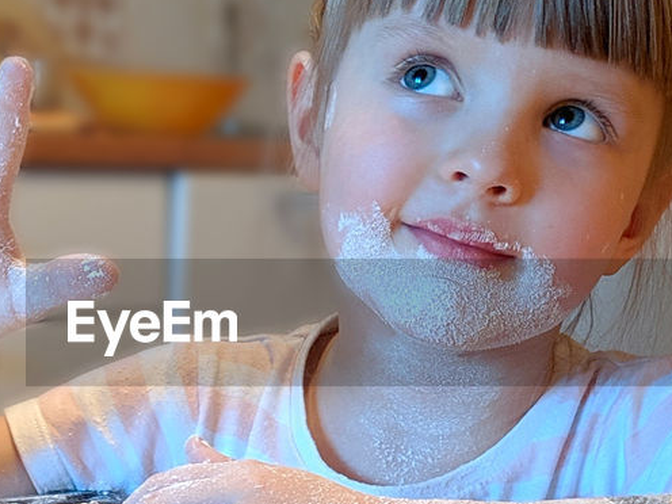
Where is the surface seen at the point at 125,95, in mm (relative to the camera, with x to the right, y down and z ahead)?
(-321, -238, 2235)

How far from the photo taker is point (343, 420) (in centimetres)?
81

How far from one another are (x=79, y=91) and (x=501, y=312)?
178 centimetres

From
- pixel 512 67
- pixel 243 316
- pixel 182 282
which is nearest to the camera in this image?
pixel 512 67

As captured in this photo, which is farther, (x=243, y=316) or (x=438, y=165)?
(x=243, y=316)

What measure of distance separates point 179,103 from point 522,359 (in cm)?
152

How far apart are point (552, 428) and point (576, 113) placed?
17 cm

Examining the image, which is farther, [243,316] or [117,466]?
[243,316]

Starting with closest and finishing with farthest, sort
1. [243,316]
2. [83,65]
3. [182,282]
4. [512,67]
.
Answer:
[512,67], [243,316], [182,282], [83,65]

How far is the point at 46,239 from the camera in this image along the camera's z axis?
1876 mm

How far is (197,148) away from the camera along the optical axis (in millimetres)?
2045

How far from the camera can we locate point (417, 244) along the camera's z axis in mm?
712

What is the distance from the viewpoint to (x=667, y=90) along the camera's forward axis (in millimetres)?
744

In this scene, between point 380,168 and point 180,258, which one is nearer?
point 380,168

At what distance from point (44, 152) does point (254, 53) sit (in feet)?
2.98

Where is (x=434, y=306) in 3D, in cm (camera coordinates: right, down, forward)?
(5, 3, 72)

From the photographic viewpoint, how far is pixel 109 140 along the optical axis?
193 centimetres

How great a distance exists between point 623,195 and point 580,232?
4 centimetres

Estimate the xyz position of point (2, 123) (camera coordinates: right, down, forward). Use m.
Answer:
(-0.14, -0.05, 0.61)

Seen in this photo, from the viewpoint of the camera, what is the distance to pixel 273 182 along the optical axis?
2060 mm

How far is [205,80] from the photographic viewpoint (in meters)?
2.28

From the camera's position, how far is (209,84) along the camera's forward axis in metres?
2.26

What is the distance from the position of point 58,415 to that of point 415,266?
232 millimetres
